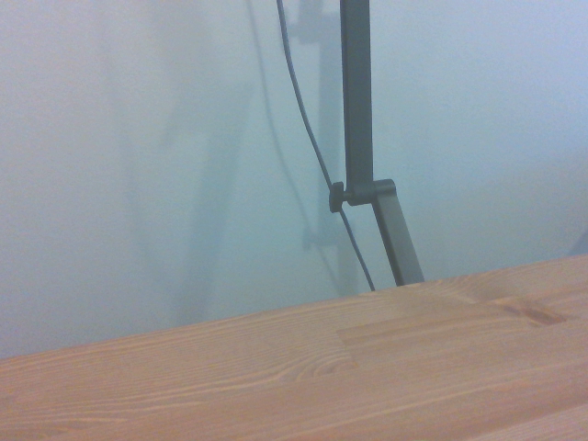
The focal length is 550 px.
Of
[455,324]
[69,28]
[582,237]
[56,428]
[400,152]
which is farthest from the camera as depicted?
[582,237]

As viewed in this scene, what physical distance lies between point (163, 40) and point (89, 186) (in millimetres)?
186

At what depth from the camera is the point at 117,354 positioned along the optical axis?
414mm

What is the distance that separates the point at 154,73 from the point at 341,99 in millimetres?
227

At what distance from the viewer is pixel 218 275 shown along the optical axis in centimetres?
74.9

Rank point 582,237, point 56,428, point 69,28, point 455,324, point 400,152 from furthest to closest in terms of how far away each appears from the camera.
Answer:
point 582,237, point 400,152, point 69,28, point 455,324, point 56,428

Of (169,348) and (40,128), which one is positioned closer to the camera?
(169,348)

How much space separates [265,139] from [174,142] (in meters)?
0.112

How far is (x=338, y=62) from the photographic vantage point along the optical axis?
2.213 ft

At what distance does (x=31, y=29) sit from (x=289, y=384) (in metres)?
0.439

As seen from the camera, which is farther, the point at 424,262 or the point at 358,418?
the point at 424,262

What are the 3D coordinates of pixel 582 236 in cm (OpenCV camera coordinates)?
(48.5, 1.6, 93.6)

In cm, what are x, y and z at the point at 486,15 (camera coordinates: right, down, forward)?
(24.7, -26.9, 71.0)

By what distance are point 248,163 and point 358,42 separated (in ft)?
0.733

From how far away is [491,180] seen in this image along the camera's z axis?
82.5 cm

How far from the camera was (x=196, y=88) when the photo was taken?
0.637m

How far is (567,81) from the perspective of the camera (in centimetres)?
79.2

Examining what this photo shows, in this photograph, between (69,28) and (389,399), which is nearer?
(389,399)

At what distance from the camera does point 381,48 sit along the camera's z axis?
0.683m

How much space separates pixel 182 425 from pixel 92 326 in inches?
16.07

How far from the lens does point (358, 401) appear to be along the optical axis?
0.378 meters

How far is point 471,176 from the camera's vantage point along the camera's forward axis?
0.811 metres

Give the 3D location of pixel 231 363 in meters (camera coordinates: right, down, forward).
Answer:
(-0.043, 0.100, 0.407)
